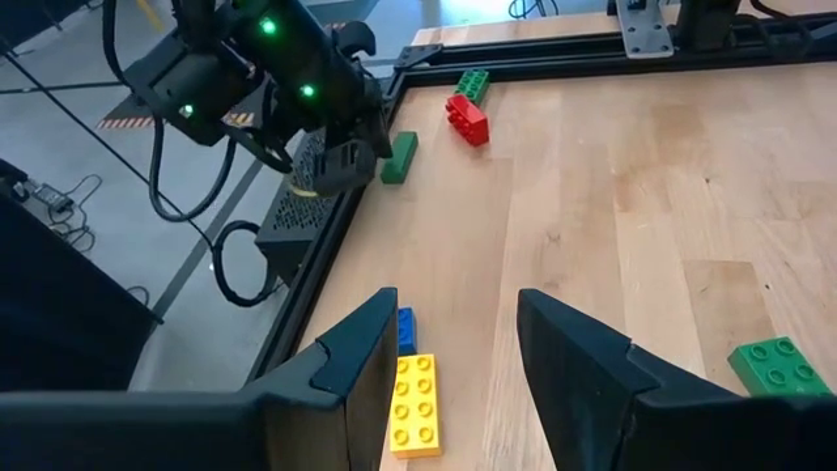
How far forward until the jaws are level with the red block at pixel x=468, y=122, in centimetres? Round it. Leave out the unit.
38
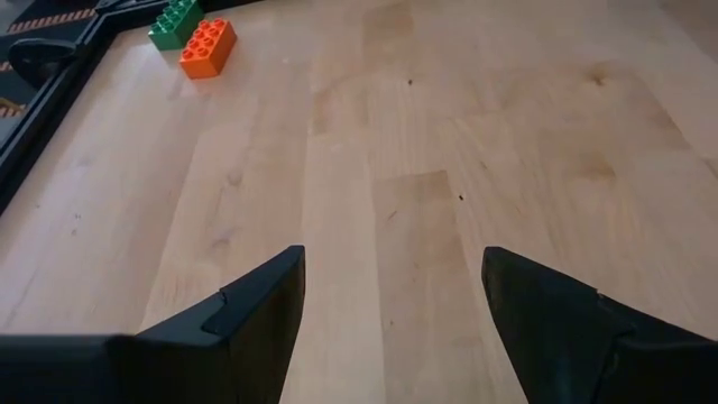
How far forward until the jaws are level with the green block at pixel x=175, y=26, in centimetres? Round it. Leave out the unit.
32
